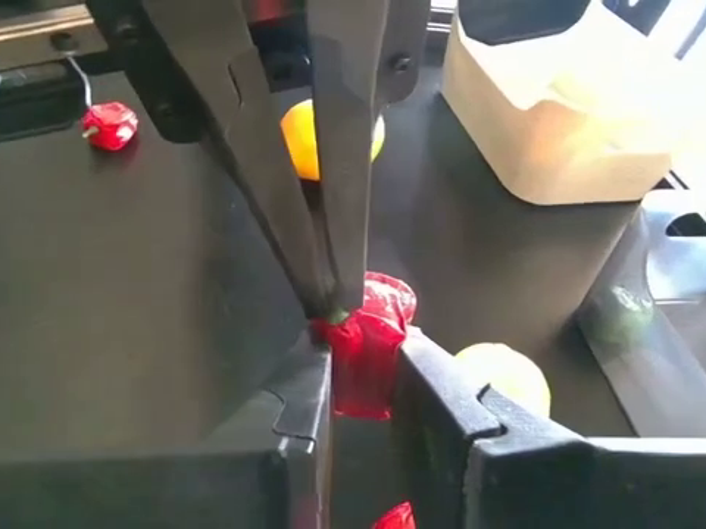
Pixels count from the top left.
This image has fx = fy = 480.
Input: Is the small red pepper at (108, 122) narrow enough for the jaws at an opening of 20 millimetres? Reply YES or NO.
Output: NO
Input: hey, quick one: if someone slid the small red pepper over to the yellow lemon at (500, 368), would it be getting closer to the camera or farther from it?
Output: closer
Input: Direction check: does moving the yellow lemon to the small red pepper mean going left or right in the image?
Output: left
